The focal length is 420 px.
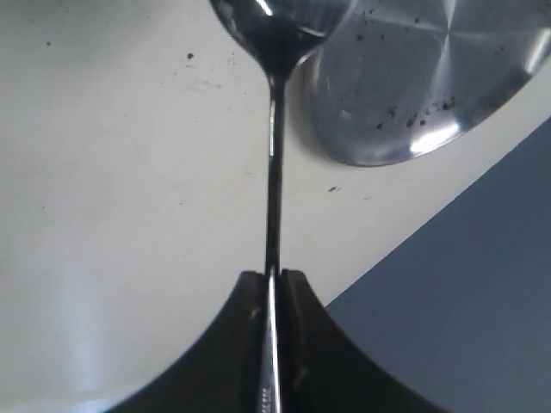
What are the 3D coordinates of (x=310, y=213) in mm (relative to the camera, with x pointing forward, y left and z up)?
(437, -37, -25)

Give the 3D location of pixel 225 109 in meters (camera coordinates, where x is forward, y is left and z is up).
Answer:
(0.284, 0.032, 0.053)

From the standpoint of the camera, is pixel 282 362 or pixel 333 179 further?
pixel 333 179

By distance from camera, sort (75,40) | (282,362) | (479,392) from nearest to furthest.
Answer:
(282,362), (75,40), (479,392)

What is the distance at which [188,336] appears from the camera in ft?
1.825

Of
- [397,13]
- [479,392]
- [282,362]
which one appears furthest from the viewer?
[479,392]

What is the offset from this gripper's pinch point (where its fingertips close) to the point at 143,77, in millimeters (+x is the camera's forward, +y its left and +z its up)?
(124, 74, 96)

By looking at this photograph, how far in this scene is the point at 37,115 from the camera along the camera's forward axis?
0.776 ft

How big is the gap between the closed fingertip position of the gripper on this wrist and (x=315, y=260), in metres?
0.421

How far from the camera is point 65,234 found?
0.315 metres

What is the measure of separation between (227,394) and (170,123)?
0.231 meters

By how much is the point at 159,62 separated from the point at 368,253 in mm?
433

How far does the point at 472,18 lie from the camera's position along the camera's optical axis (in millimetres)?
317

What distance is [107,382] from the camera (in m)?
0.563

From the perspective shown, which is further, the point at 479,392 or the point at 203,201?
the point at 479,392

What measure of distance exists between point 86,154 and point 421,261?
0.555m

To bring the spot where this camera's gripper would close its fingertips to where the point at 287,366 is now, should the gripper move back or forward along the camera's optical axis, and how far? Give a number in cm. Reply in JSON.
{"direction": "back", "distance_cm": 3.2}

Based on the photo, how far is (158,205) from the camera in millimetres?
331

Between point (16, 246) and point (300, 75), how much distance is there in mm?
233

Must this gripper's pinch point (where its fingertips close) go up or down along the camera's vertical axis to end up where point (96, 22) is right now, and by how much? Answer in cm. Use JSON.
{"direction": "up", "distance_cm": 11.5}

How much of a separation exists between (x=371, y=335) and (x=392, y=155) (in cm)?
42.3

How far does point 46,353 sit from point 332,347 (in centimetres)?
45.7

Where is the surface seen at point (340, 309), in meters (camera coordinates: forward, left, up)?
(0.743, -0.115, -0.210)

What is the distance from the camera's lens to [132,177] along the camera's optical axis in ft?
0.975

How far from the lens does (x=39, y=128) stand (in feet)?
0.795

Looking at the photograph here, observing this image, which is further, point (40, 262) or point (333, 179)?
point (333, 179)

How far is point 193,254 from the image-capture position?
40.6cm
